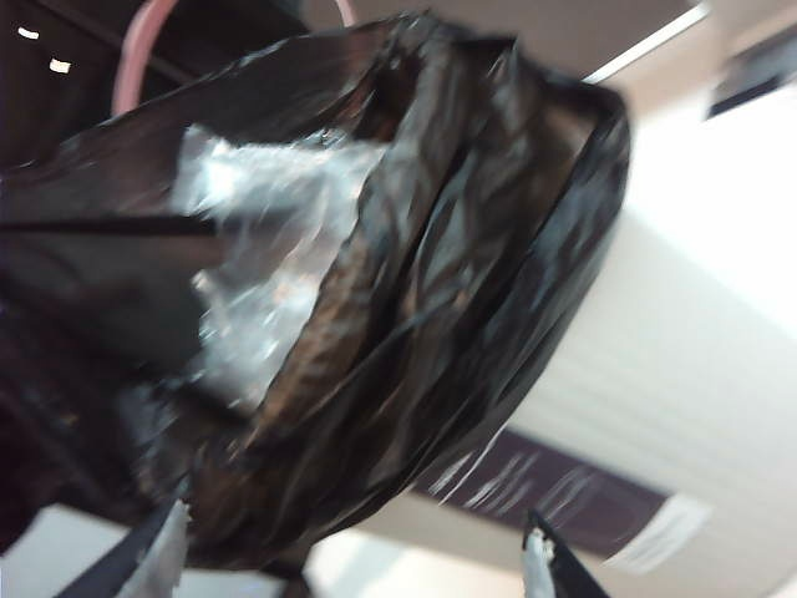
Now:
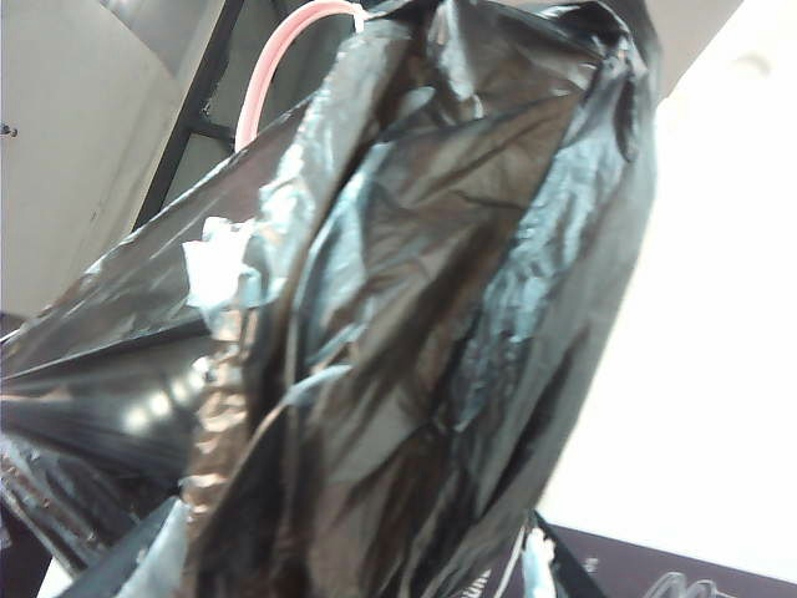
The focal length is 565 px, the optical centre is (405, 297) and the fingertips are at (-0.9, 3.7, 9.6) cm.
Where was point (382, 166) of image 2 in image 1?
[476, 171]
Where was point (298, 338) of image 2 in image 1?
[418, 280]
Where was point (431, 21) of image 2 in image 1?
[492, 62]
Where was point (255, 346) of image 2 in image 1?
[382, 281]
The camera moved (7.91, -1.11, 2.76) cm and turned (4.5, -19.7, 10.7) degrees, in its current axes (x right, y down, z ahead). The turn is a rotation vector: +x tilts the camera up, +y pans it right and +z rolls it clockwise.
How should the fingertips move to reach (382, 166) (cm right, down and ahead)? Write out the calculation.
Match in image 1: (476, 171)
Lens distortion: small
With the camera's turn undone = (476, 171) rotated by (-4.5, 19.7, -10.7) degrees = (663, 175)
Parallax in x = 663 - 382 = 281 px
Pixels from centre = 663 - 405 = 258 px
Depth = (focal length * move right - pixels from centre * move ahead) / parallax = (565 * 7.91 - 258 * 2.76) / 281 = (4469.15 - 712.08) / 281 = 3757.07 / 281 = 13.4 cm
Right of the camera = (x - centre x) * depth / focal length = (382 - 405) * 13.4 / 565 = -0.5 cm
Down from the camera = (y - centre y) * depth / focal length = (166 - 297) * 13.4 / 565 = -3.1 cm
Offset = (right, down, depth) - fingertips = (-0.5, -3.1, 13.4) - (-0.9, 3.7, 9.6) = (0.4, -6.8, 3.8) cm
Between the fingers? no
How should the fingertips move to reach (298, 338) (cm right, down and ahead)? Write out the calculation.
Match in image 1: (418, 280)
Lens distortion: small
With the camera's turn undone = (418, 280) rotated by (-4.5, 19.7, -10.7) degrees = (622, 304)
Parallax in x = 622 - 298 = 324 px
Pixels from centre = 622 - 405 = 217 px
Depth = (focal length * move right - pixels from centre * move ahead) / parallax = (565 * 7.91 - 217 * 2.76) / 324 = (4469.15 - 598.92) / 324 = 3870.23 / 324 = 11.9 cm
Right of the camera = (x - centre x) * depth / focal length = (298 - 405) * 11.9 / 565 = -2.3 cm
Down from the camera = (y - centre y) * depth / focal length = (338 - 297) * 11.9 / 565 = 0.9 cm
Offset = (right, down, depth) - fingertips = (-2.3, 0.9, 11.9) - (-0.9, 3.7, 9.6) = (-1.4, -2.8, 2.3) cm
Between the fingers? no
